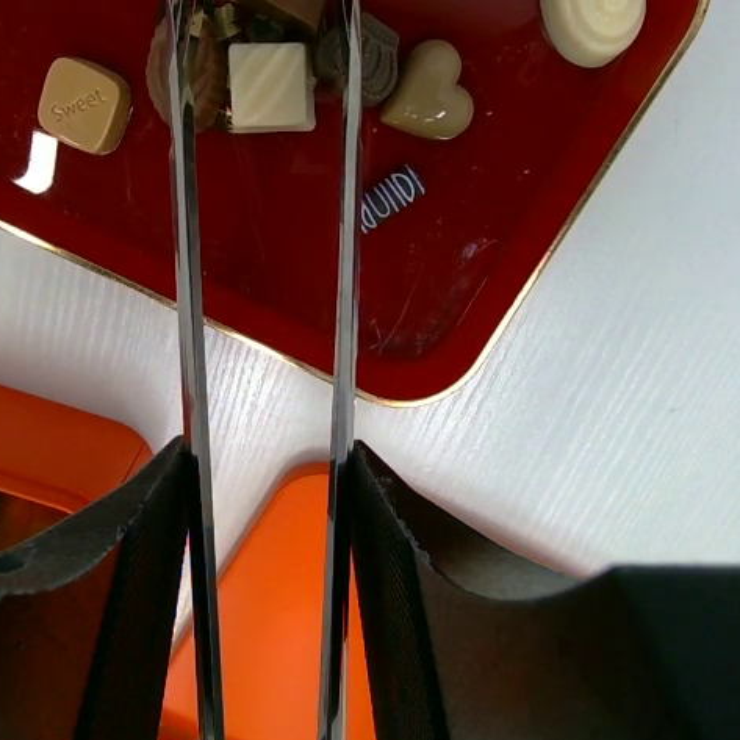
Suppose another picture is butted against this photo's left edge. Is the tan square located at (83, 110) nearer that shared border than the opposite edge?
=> yes
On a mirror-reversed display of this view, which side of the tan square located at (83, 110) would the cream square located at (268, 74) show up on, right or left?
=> left
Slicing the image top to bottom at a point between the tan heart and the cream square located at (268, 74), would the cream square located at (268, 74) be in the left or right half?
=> left
